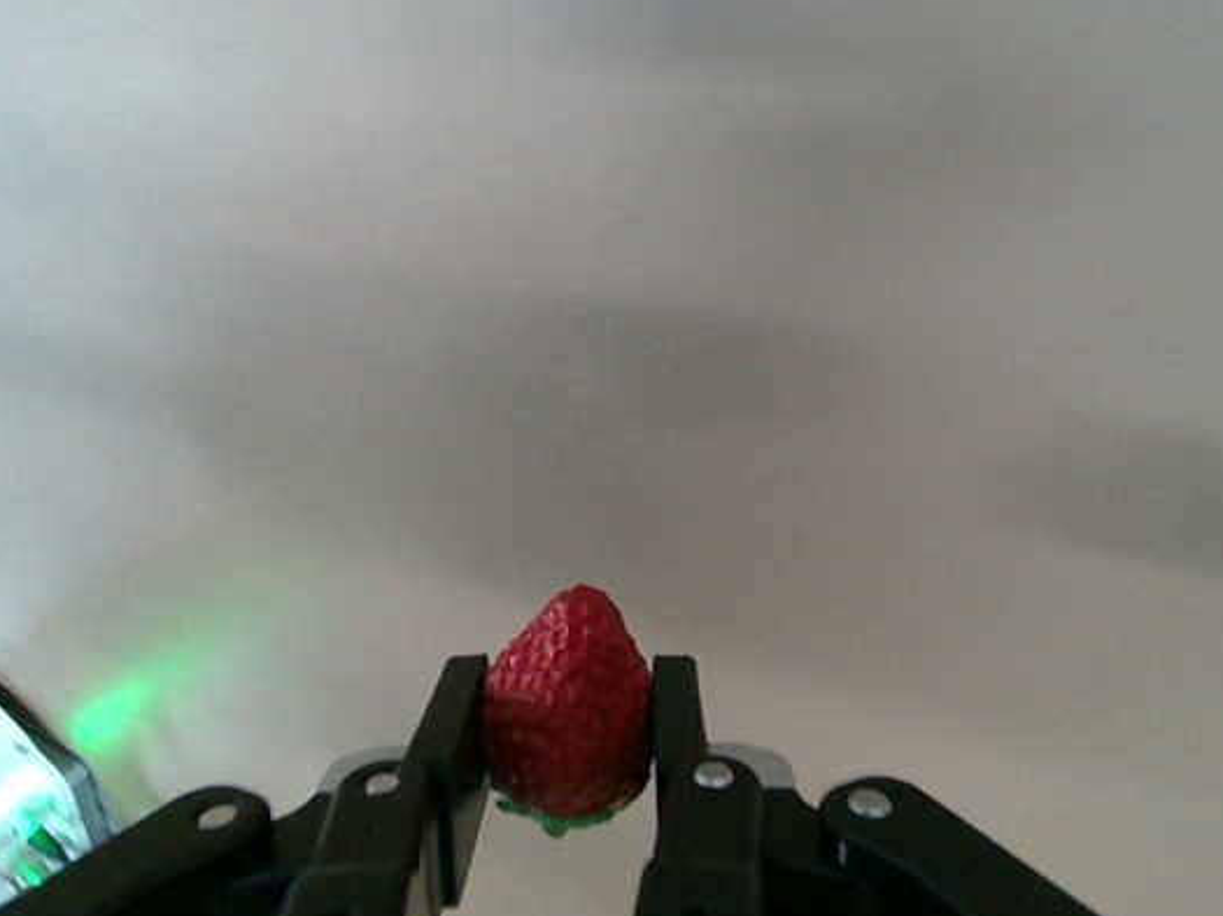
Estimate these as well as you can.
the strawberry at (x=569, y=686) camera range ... 14.0 cm
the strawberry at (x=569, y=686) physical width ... 2.6 cm
